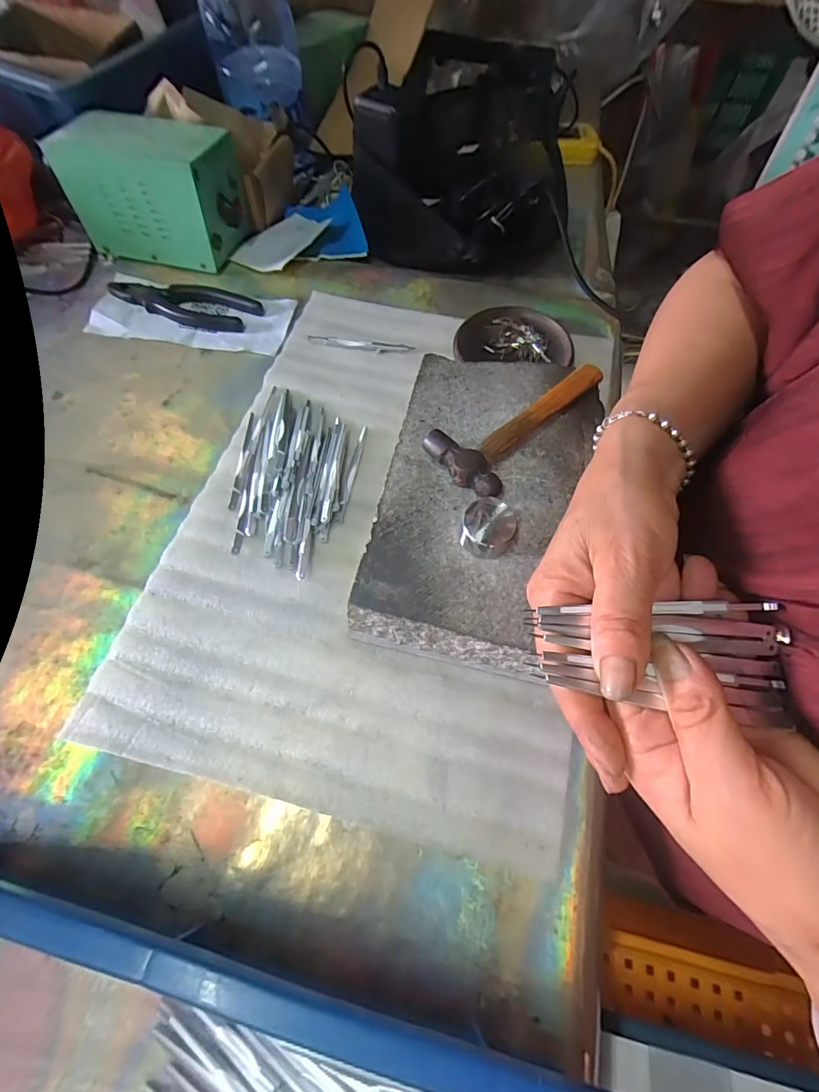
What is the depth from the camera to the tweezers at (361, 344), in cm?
45.1
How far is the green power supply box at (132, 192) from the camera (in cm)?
49.1
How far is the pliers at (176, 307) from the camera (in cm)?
48.2
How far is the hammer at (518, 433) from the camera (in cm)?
33.3
